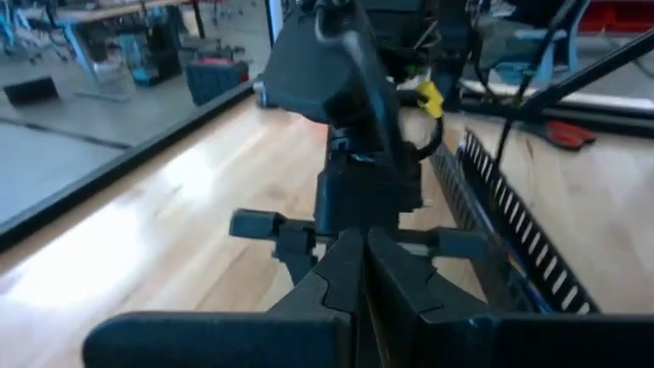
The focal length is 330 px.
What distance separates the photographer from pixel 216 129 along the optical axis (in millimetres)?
551

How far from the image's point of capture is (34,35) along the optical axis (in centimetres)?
334.5

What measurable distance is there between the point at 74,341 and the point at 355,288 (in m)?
0.294

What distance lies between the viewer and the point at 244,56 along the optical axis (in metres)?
3.701

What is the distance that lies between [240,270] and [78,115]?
332.7cm

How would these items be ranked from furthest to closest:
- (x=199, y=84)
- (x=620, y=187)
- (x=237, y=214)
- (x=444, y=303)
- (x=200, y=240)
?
(x=199, y=84)
(x=620, y=187)
(x=200, y=240)
(x=237, y=214)
(x=444, y=303)

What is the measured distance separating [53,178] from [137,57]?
1.842 m

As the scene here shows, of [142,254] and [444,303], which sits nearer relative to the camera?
[444,303]

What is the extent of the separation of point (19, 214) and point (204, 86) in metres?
2.626

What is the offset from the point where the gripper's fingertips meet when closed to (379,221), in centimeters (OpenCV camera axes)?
(1.9, 0.1, 8.3)

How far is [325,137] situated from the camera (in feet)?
1.697

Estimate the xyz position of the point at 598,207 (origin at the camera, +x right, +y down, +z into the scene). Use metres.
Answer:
(0.304, 0.022, 0.370)

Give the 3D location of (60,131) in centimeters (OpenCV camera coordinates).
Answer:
(-210.1, -43.6, 256.5)

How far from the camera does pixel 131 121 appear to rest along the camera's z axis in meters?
2.670

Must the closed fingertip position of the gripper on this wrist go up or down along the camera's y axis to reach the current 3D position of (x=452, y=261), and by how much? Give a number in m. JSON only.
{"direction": "down", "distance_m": 0.051}

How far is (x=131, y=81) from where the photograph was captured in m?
3.499

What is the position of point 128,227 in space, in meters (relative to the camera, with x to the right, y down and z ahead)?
(-0.219, 0.044, 0.358)

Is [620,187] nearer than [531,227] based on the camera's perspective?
No

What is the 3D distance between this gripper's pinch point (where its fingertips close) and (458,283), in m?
0.218

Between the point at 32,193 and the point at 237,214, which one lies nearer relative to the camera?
the point at 237,214

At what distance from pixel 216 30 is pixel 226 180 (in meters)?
4.898

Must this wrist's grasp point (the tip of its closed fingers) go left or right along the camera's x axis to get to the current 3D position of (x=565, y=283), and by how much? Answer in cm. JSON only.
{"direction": "right", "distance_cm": 17.5}

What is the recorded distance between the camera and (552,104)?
1.748 ft

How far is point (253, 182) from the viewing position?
0.422m

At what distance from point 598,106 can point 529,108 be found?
0.397 ft

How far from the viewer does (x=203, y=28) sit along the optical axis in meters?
4.545

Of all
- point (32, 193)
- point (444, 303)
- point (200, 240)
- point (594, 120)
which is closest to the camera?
point (444, 303)
